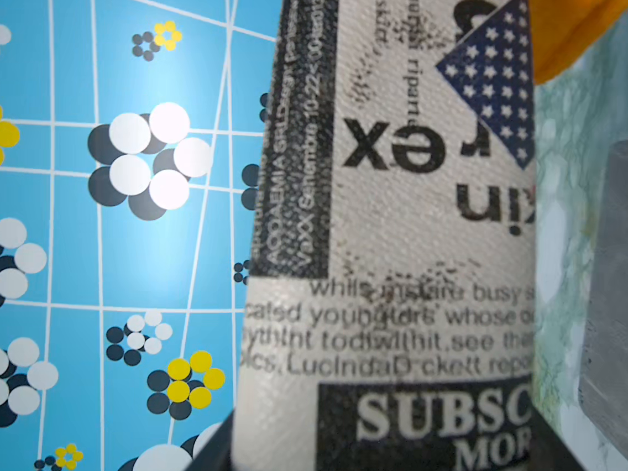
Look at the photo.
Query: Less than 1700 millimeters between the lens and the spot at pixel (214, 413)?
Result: Yes.
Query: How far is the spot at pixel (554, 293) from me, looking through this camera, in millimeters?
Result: 295 millimeters.
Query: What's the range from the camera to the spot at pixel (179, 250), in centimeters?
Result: 62.1 centimeters.
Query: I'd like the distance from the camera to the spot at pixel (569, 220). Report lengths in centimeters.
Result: 27.1 centimeters.
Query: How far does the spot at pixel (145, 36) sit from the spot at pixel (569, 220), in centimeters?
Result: 59.4 centimeters.
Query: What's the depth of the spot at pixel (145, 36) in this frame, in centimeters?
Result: 56.3 centimeters.
